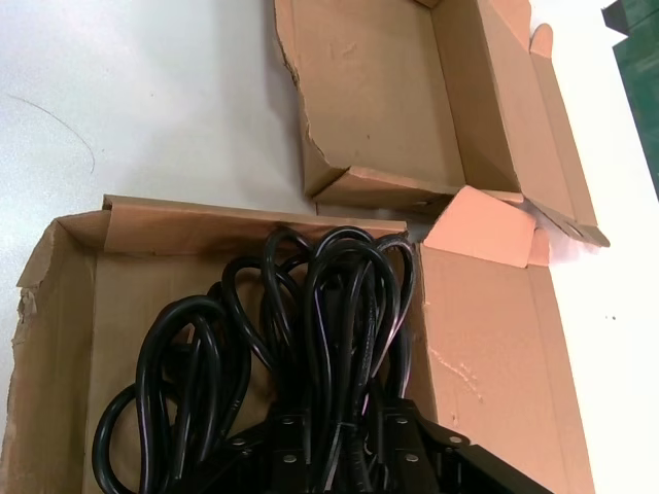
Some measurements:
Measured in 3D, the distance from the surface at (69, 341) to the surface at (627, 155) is 27.6 inches.
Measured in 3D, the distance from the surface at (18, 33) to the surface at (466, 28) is 14.2 inches.
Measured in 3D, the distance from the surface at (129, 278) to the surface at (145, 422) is 3.2 inches.
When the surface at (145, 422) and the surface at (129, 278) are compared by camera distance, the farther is the surface at (129, 278).
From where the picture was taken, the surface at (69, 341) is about 7.3 inches away.
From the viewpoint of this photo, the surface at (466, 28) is 15.3 inches away.
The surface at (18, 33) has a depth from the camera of 8.9 inches.
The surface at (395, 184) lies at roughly 10.5 inches from the camera.
